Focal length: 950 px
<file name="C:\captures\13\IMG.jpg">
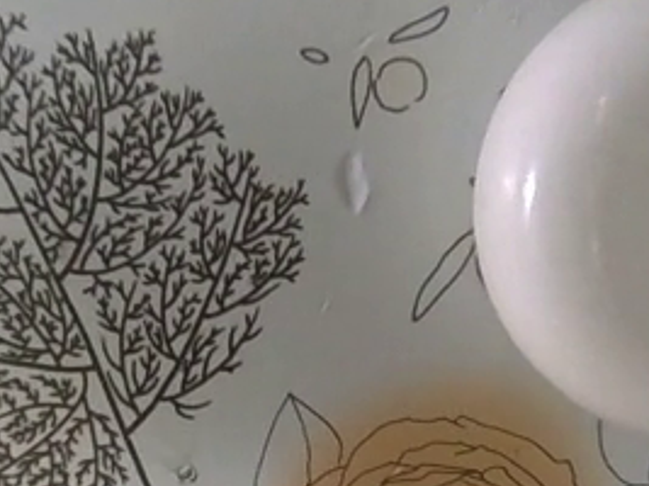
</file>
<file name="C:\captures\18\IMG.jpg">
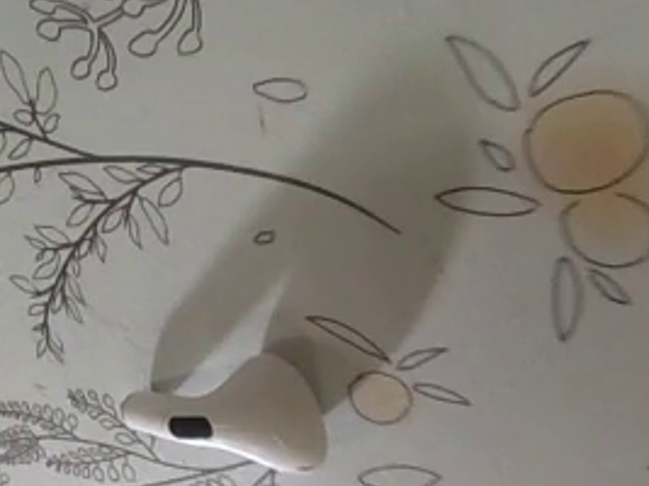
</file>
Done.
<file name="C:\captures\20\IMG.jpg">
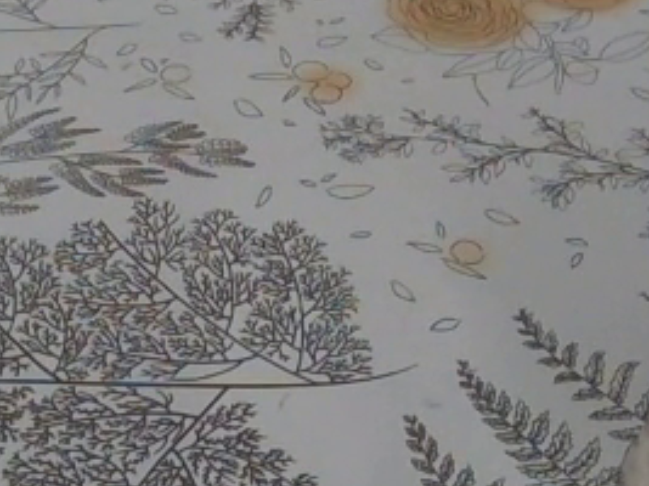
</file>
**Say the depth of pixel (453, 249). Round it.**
around 9 inches

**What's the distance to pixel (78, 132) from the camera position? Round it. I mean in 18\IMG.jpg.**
around 5 inches

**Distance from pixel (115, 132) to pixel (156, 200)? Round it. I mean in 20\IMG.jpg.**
around 1 inch

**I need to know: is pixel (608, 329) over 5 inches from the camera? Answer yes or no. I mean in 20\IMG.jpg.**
yes

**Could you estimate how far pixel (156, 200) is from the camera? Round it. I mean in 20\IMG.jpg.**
around 9 inches

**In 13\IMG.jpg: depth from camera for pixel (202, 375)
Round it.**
around 4 inches

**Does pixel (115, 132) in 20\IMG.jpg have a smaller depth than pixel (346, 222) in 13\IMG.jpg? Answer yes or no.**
no

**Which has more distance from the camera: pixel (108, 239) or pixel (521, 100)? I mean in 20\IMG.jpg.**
pixel (521, 100)

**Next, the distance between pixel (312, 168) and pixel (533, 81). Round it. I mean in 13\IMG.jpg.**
around 1 inch

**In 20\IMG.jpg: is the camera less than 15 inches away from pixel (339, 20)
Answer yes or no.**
yes

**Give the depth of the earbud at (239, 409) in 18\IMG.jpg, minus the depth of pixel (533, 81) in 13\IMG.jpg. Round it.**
1 inch

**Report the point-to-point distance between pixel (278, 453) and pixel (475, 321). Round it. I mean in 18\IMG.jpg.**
around 1 inch

